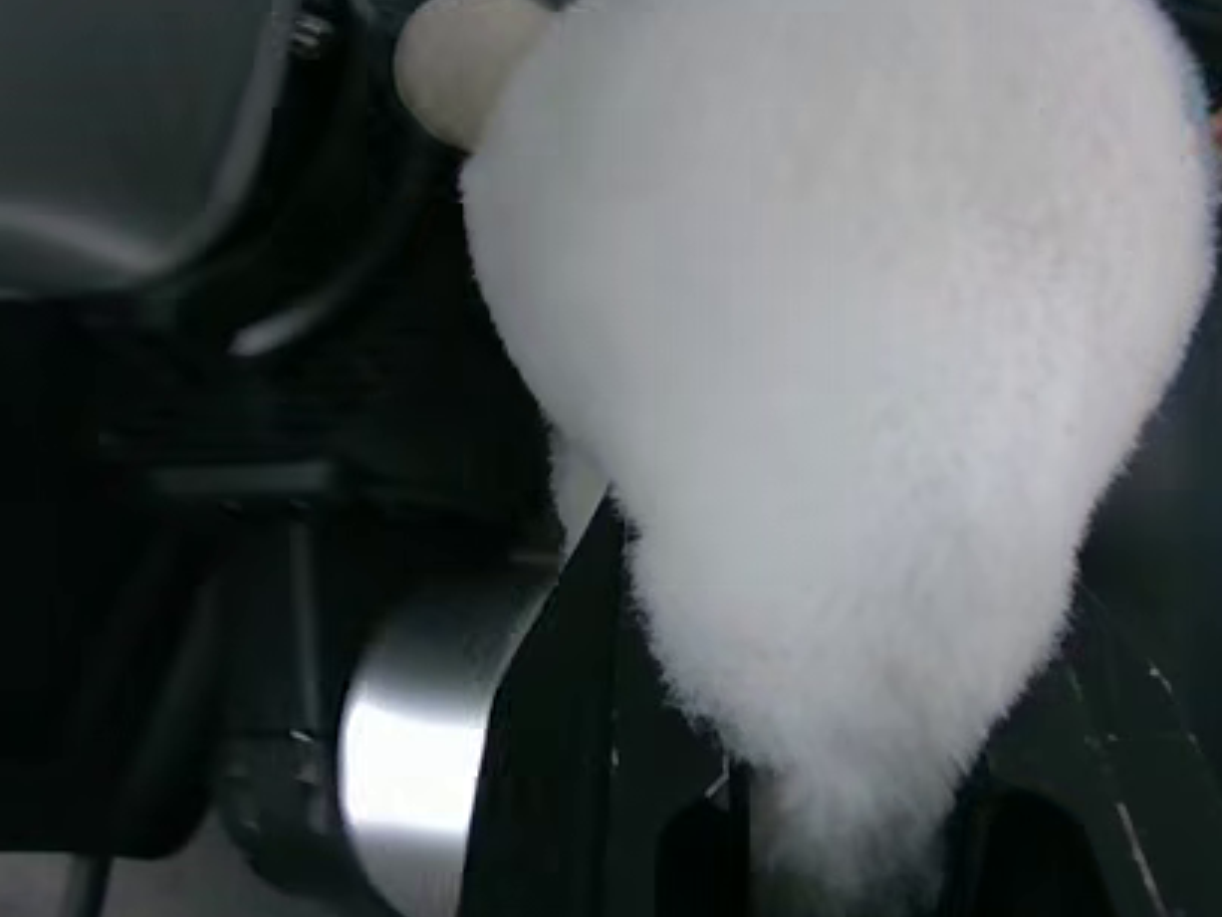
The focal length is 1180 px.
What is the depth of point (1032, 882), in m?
0.061
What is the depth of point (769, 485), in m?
0.062
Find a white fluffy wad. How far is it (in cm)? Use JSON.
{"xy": [850, 321], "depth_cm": 6.1}
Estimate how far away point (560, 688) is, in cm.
6.3
